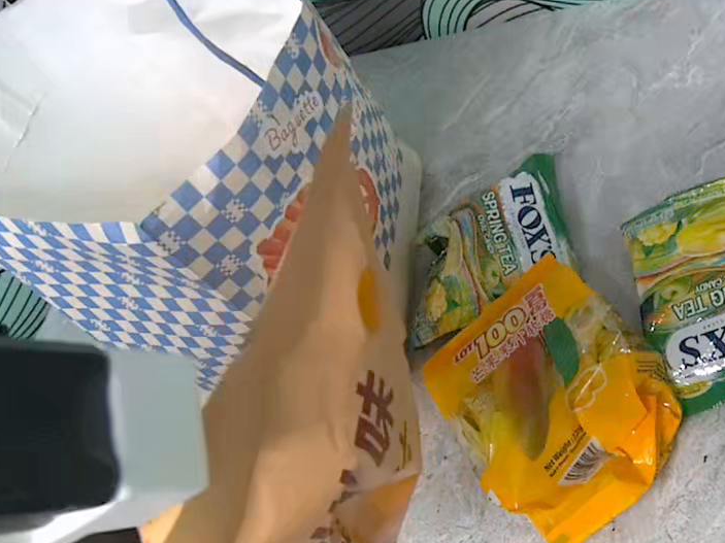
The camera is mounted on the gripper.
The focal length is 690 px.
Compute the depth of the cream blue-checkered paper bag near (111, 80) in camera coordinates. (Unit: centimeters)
Around 66.4 centimeters.
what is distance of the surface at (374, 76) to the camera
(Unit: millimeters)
The depth is 839 millimeters.
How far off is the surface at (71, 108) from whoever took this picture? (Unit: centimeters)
The camera is 65.6 centimeters from the surface at (71, 108).
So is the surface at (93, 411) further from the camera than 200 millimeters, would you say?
no
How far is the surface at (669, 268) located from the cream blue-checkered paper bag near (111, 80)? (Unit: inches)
Around 18.8 inches, point to point.
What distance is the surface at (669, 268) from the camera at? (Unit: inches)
Maybe 18.1 inches.
